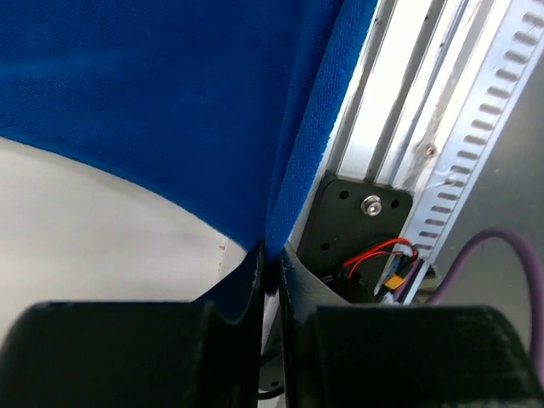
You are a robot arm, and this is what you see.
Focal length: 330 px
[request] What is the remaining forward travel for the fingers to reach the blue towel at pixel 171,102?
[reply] The blue towel at pixel 171,102 is 3.3 in ahead.
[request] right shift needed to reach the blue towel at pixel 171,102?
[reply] no
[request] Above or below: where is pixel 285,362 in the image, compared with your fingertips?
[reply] In the image, pixel 285,362 is below the fingertips.
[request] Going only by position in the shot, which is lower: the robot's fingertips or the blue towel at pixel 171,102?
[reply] The robot's fingertips are lower in the shot.
